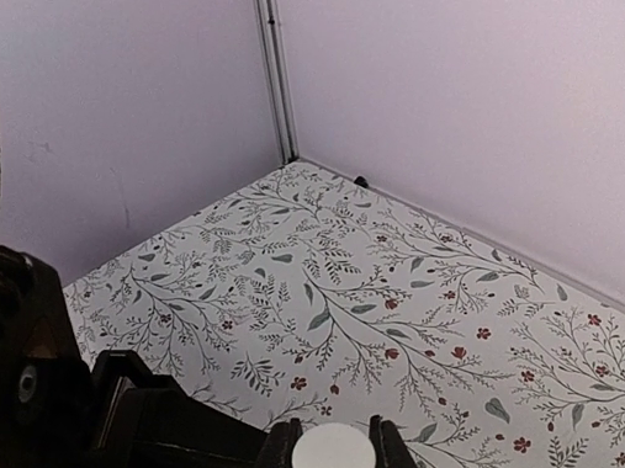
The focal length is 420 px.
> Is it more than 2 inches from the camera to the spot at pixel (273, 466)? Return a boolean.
true
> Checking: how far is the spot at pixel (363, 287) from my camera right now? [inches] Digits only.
20.8
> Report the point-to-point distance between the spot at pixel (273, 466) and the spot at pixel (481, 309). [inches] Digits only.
17.8
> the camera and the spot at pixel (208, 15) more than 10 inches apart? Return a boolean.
true
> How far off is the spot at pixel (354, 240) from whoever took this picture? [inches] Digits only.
23.8
